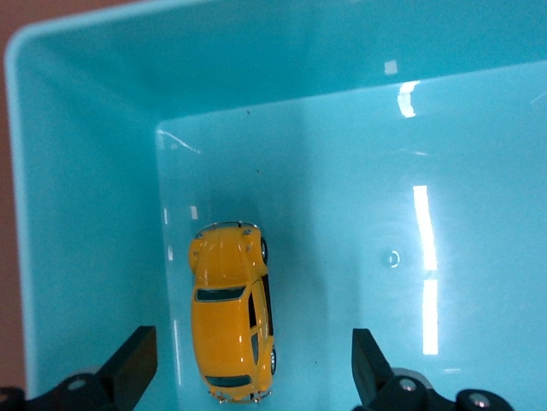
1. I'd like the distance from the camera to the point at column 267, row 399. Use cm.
Approximately 20.9cm.
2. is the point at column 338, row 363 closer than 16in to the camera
yes
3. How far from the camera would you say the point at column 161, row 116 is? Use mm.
Maybe 217mm.
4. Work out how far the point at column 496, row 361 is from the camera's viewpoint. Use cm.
19.2cm or so.
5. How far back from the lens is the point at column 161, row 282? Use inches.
Maybe 8.4in.
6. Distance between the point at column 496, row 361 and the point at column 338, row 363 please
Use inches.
About 3.6in, straight-line.
